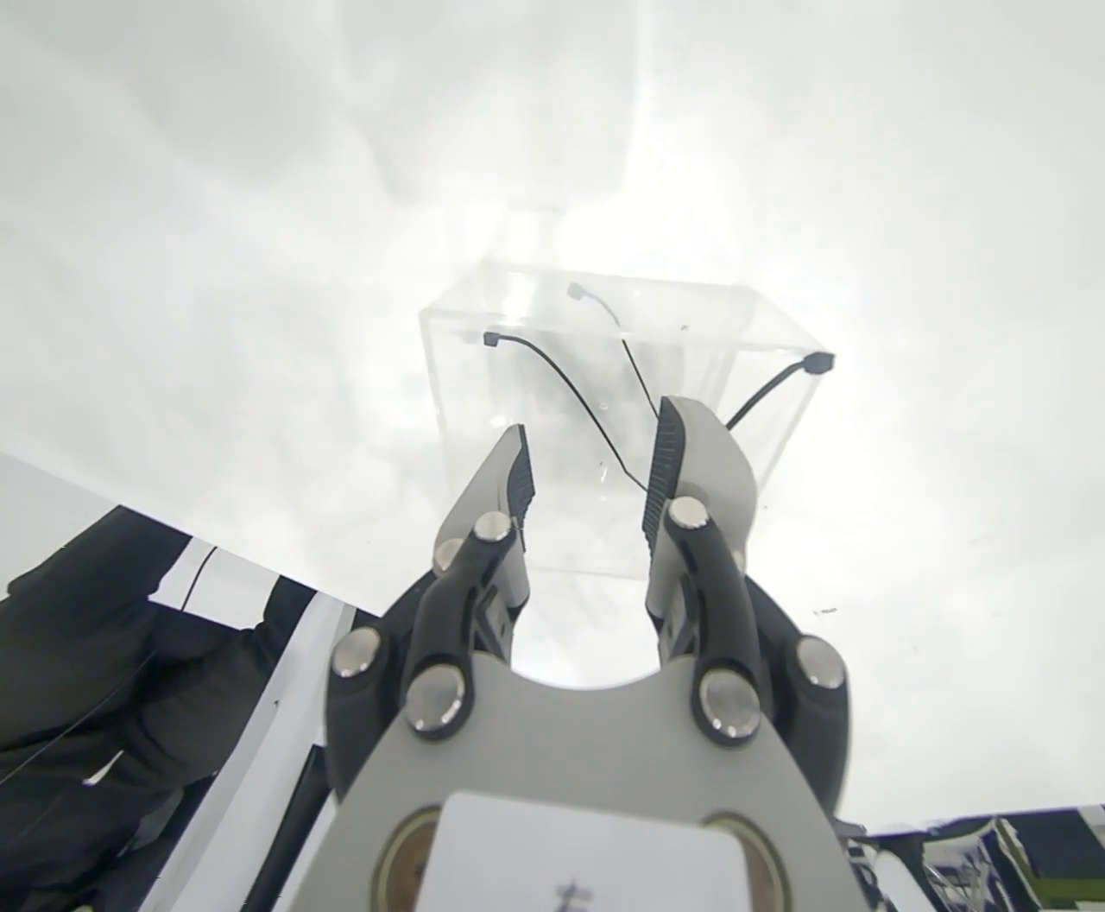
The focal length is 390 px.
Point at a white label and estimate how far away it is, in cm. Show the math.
Position in the image: (501, 853)
Edges: (432, 852), (742, 852)
Size in pixels = 742 - 432 = 310 px
Real size ≈ 3.4 cm
Distance from the camera = focal length × real size / size in pixels = 390 × 3.4 / 310 = 4.3 cm
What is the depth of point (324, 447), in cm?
16.9
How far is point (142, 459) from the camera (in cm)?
17.7
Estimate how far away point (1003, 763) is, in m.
0.339
